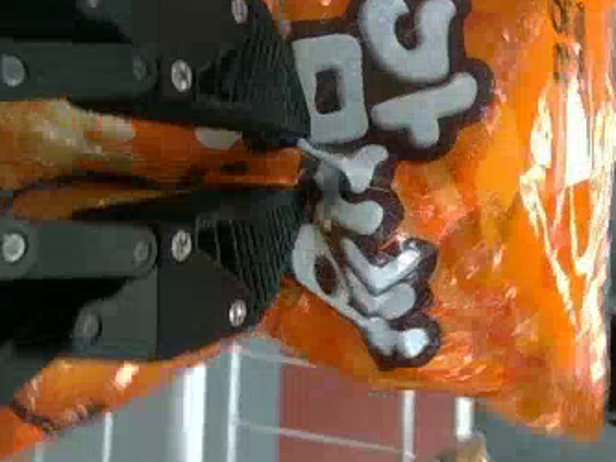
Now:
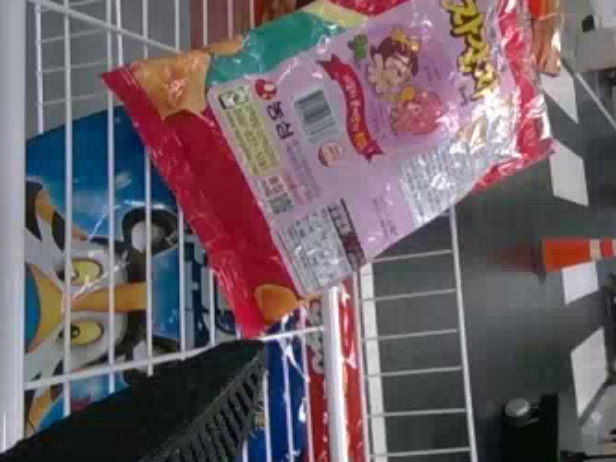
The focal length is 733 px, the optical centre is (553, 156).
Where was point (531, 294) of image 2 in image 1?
out of view
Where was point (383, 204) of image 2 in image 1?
out of view
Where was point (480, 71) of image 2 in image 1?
out of view
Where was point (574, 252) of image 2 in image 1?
out of view
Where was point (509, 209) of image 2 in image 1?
out of view
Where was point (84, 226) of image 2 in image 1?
out of view
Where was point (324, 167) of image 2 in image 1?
out of view
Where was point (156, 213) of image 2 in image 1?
out of view
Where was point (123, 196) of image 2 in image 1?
out of view
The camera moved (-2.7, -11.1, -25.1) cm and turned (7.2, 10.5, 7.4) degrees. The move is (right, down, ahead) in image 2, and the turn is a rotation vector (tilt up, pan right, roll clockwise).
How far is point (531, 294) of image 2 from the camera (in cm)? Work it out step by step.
In image 1: out of view, so can't triangulate
Depth ≈ 415.7 cm
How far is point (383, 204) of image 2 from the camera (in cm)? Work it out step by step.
In image 1: out of view, so can't triangulate
Depth ≈ 42.7 cm
